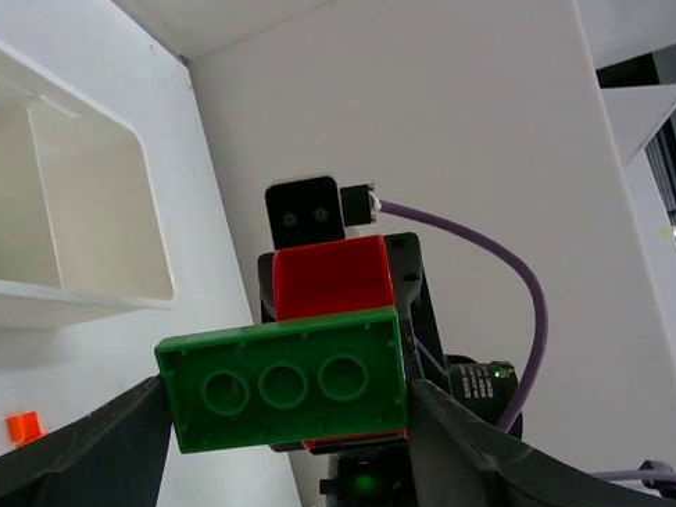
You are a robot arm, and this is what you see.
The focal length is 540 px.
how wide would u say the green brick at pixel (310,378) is 3.1 centimeters.
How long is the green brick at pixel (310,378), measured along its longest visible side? 6.0 centimeters.
